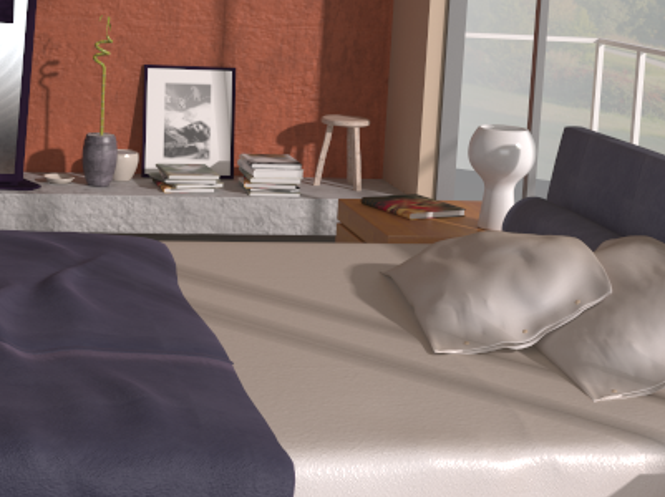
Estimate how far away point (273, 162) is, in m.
7.056
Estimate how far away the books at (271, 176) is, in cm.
706.9
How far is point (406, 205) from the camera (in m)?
5.159
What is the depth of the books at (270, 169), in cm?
706.6
